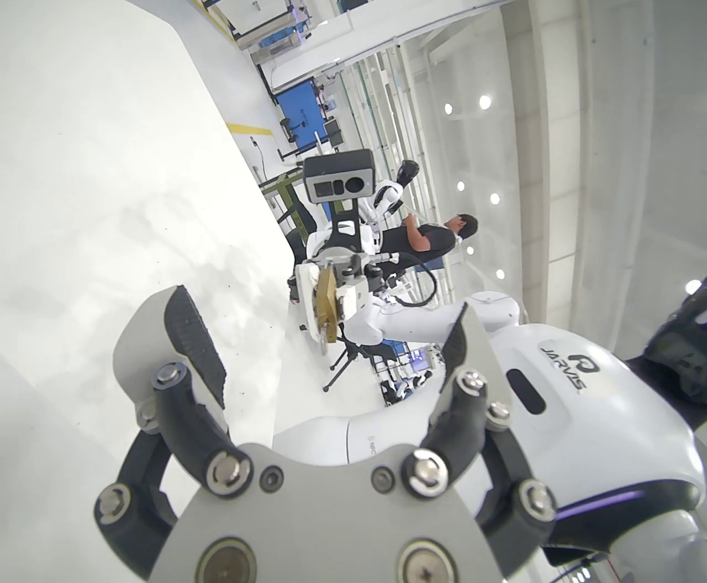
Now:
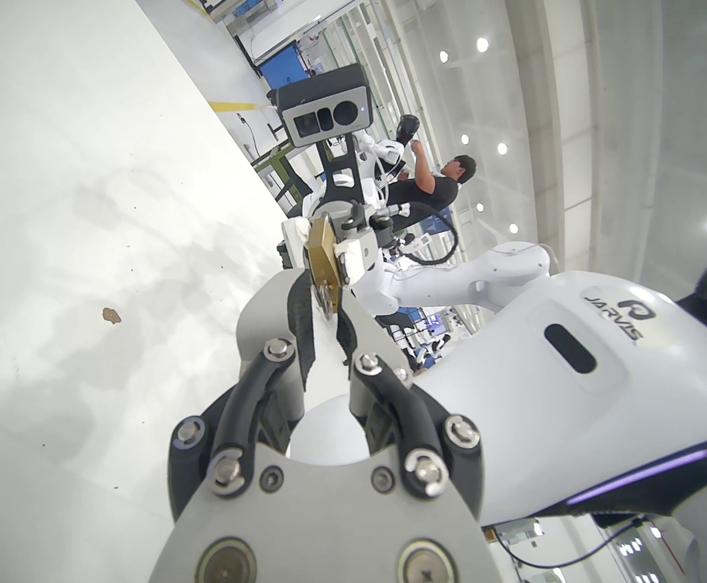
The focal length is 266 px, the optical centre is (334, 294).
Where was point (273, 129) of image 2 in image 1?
[282, 155]
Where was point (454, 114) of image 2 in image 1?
[453, 161]
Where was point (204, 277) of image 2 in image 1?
[214, 294]
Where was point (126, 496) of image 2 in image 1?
hidden
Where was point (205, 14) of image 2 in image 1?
[232, 40]
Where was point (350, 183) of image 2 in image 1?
[351, 231]
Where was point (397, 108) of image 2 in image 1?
[400, 150]
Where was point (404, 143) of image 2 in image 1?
[403, 185]
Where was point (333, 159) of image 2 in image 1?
[340, 212]
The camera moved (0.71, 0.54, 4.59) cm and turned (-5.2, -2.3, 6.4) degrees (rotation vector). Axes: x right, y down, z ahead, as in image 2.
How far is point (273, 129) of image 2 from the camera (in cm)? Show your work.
In image 1: (282, 155)
Lens distortion: small
With the camera's turn undone = (282, 155) rotated by (5.2, 2.3, -6.4) degrees = (273, 131)
Parallax in y = 131 - 129 = 2 px, too small to triangulate
Depth ~ 400.3 cm
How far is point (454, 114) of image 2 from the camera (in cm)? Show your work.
In image 1: (453, 161)
Lens distortion: too large to triangulate
Depth ~ 463.3 cm
